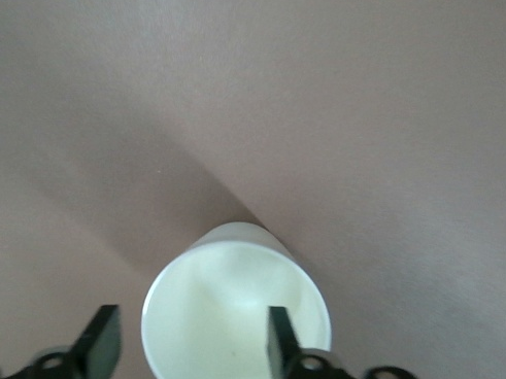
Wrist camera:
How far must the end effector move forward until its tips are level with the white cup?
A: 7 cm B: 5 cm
A
